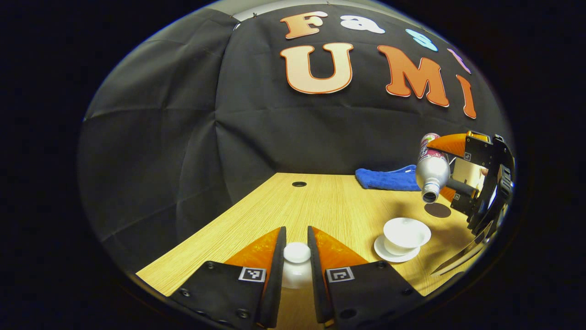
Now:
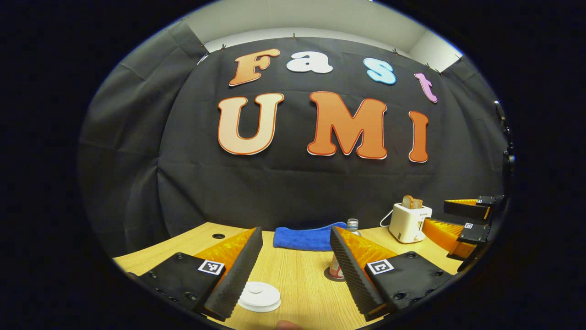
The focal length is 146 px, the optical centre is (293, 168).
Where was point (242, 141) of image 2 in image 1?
[318, 81]
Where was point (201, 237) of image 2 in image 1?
[281, 187]
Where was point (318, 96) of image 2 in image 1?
[385, 49]
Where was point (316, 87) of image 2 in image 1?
[379, 42]
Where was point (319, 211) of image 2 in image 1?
[397, 153]
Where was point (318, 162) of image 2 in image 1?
[397, 102]
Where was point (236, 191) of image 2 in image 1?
[315, 133]
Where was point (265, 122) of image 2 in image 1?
[340, 64]
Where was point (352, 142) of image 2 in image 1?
[422, 88]
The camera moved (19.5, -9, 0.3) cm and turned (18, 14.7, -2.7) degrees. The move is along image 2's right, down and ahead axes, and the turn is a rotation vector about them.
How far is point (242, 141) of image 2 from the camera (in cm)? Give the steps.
Same point in image 1: (318, 81)
Lens distortion: too large to triangulate
Depth: about 59.6 cm
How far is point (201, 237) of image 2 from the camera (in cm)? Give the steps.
Same point in image 1: (281, 187)
Lens distortion: too large to triangulate
Depth: about 45.3 cm
